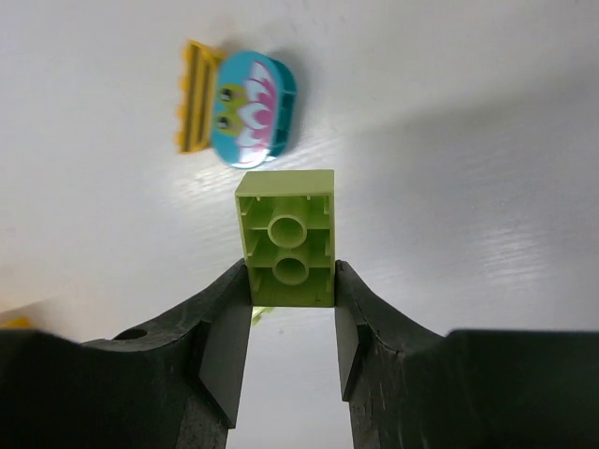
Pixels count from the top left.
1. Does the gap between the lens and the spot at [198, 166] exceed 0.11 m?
Yes.
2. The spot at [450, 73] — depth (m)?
0.202
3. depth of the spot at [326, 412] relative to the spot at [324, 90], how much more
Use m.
0.068
